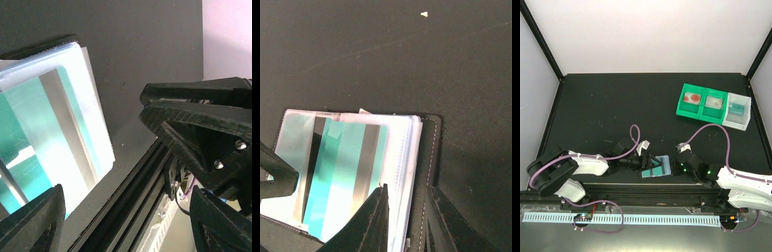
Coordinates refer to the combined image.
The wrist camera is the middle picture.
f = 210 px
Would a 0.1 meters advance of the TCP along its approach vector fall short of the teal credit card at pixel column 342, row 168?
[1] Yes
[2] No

2

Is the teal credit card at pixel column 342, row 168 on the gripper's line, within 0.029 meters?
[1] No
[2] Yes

1

